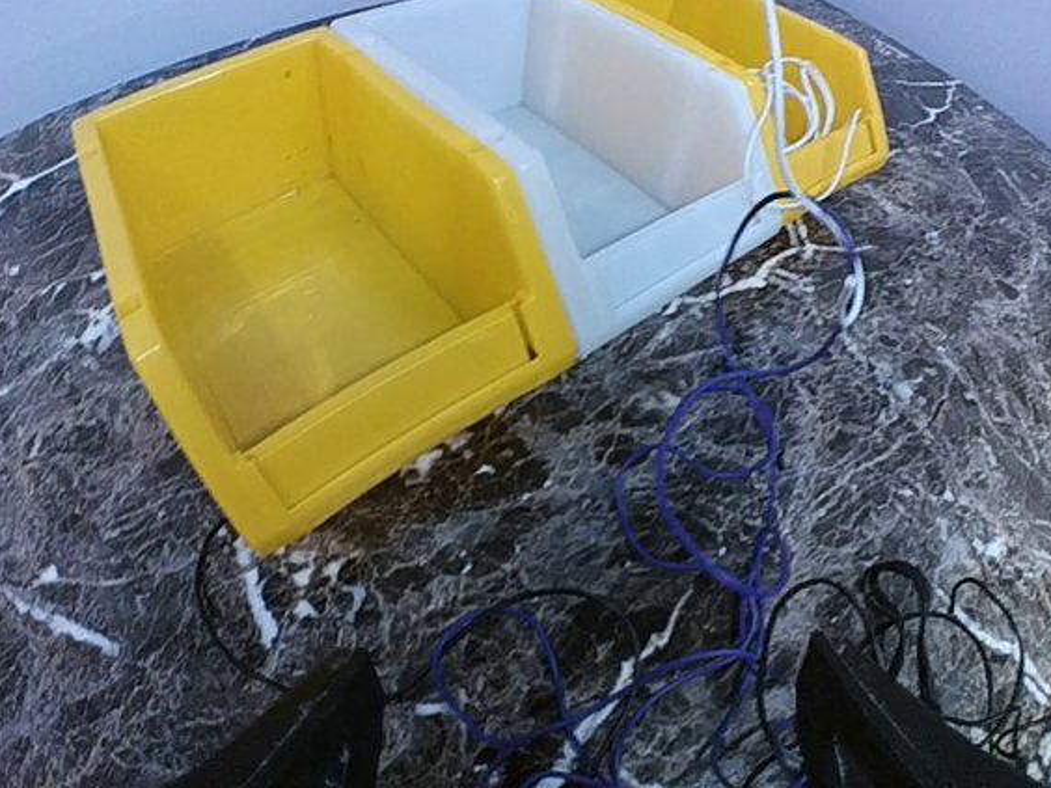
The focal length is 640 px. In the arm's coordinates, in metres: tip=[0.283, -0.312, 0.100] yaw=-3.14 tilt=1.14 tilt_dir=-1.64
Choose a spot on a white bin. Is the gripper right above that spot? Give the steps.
White bin: at (619, 127)
Going straight down, the gripper lands at: (545, 735)
Error right in the picture ~ 0.025 m
Error up in the picture ~ 0.259 m
Picture right, in the arm's axes = (cos(yaw), sin(yaw)) = (cos(-3.14), sin(-3.14)) = (-1.000, -0.002)
Picture up, in the arm's axes = (-sin(yaw), cos(yaw)) = (0.002, -1.000)
Move = error right * picture right + error up * picture up = 0.025 * (-1.000, -0.002) + 0.259 * (0.002, -1.000) = (-0.024, -0.259) m
New position = tip + move = (0.283, -0.312) + (-0.024, -0.259) = (0.259, -0.571) m
Length of the move = sqrt((-0.024)**2 + (-0.259)**2) = 0.260 m
Lined up (within 0.02 m)? 0.260 >= 0.02, so no
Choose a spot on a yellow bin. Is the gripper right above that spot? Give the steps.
Yellow bin: at (328, 274)
Going straight down, the gripper lands at: (545, 735)
Error right in the picture ~ -0.096 m
Error up in the picture ~ 0.168 m
Picture right, in the arm's axes = (cos(yaw), sin(yaw)) = (cos(-3.14), sin(-3.14)) = (-1.000, -0.002)
Picture up, in the arm's axes = (-sin(yaw), cos(yaw)) = (0.002, -1.000)
Move = error right * picture right + error up * picture up = -0.096 * (-1.000, -0.002) + 0.168 * (0.002, -1.000) = (0.096, -0.168) m
New position = tip + move = (0.283, -0.312) + (0.096, -0.168) = (0.379, -0.480) m
Length of the move = sqrt(0.096**2 + (-0.168)**2) = 0.193 m
Lined up (within 0.02 m)? 0.193 >= 0.02, so no
